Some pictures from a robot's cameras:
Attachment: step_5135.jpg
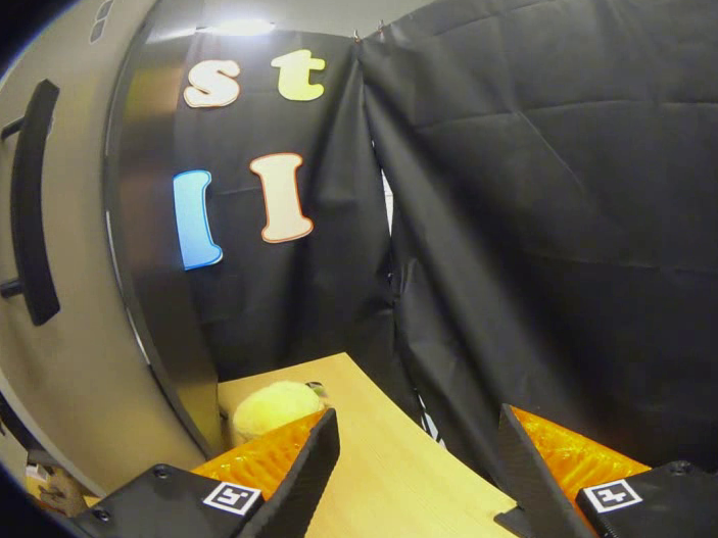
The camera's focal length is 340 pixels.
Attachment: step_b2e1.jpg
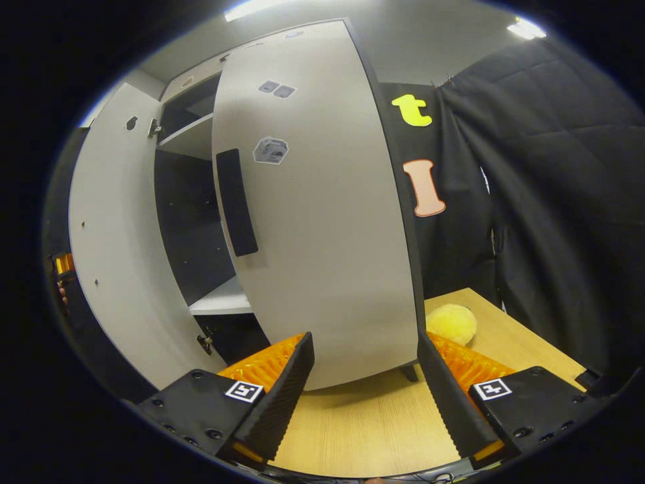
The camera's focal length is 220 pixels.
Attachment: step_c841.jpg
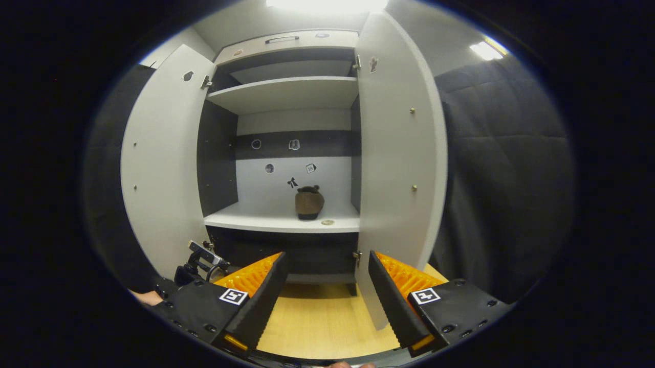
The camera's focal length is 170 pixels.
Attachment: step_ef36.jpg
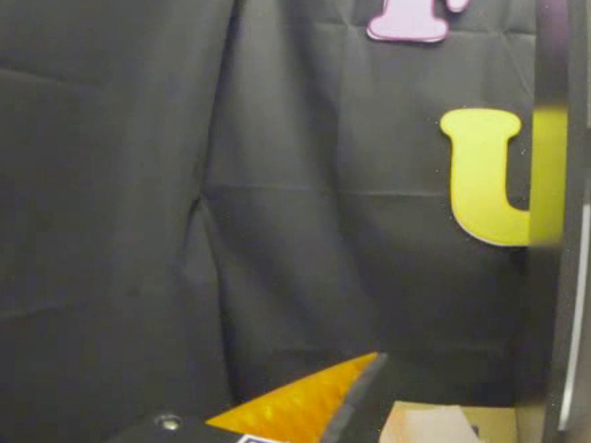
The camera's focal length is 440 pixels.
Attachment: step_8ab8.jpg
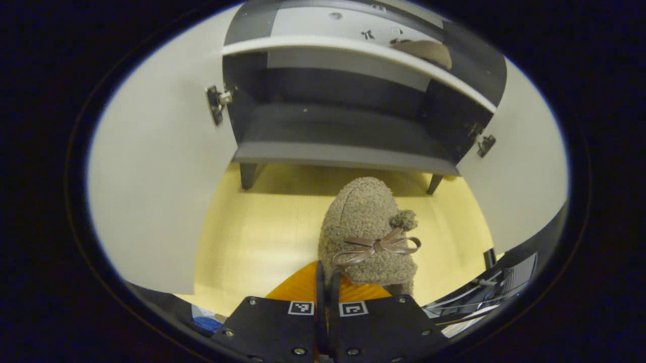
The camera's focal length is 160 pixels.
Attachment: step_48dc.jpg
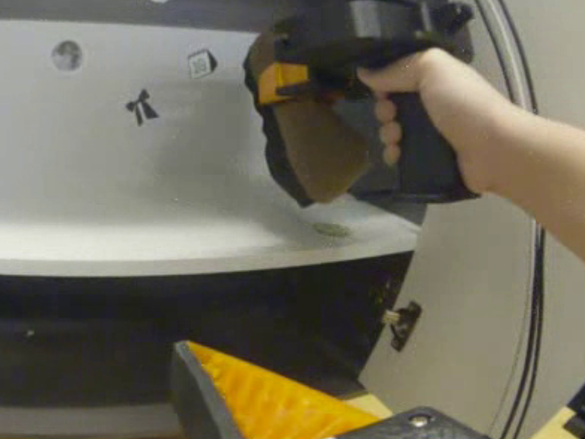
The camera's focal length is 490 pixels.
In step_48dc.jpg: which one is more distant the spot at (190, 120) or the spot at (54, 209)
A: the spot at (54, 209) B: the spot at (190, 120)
B
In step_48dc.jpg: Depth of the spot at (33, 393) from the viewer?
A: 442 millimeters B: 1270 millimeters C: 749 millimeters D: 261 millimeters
A
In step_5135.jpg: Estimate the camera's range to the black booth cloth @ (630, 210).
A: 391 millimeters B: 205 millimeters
A
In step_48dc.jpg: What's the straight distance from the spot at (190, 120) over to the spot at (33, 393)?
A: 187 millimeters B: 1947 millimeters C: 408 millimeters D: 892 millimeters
C
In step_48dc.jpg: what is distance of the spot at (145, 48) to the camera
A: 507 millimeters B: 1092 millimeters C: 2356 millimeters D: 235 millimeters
A
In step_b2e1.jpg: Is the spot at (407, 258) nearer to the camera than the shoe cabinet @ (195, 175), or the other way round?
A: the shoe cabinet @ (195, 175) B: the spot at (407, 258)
B
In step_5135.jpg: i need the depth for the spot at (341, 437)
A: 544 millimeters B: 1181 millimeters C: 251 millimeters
A
